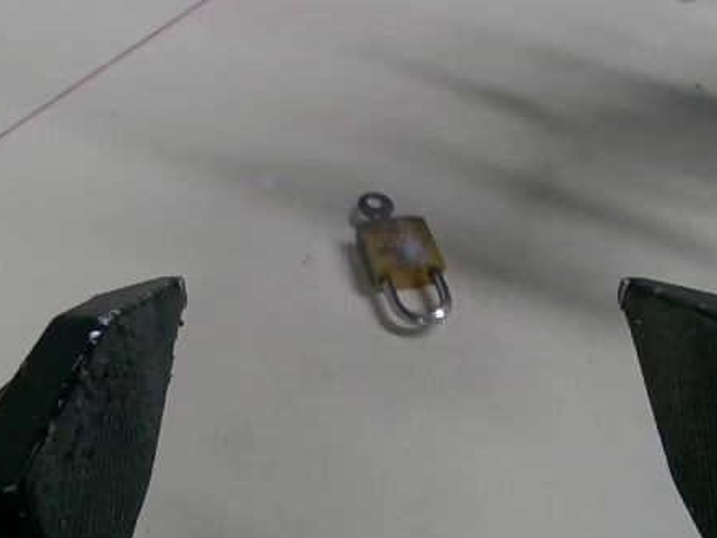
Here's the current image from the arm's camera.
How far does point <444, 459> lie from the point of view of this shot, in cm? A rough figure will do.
15
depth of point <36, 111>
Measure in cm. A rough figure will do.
24
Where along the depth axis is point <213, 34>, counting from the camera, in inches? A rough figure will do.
11
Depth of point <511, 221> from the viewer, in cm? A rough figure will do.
22
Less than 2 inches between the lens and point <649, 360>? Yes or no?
no
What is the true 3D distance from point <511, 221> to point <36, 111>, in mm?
180
